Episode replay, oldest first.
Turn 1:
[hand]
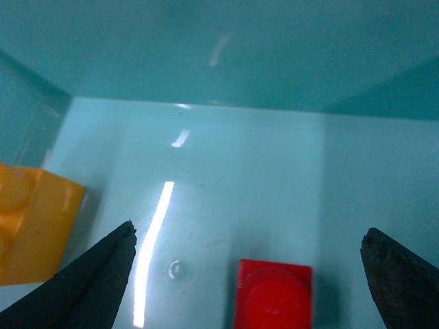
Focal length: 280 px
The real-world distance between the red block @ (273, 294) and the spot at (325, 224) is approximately 69 mm.
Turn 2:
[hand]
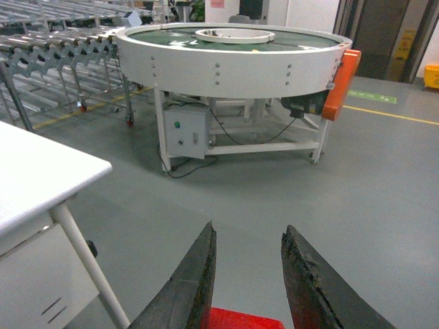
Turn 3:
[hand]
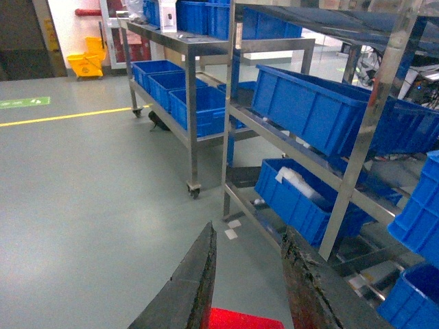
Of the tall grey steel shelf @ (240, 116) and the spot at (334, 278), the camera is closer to the spot at (334, 278).
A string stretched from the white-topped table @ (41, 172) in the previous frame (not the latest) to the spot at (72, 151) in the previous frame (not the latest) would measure 84 mm.
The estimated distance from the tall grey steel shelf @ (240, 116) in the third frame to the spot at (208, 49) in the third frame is 430 mm.
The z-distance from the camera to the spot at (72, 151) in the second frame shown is 640 mm.
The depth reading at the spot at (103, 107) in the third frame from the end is 205 mm.
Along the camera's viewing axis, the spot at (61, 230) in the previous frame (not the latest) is 674 mm out.
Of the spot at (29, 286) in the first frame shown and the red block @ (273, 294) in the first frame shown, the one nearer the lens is the red block @ (273, 294) in the first frame shown.
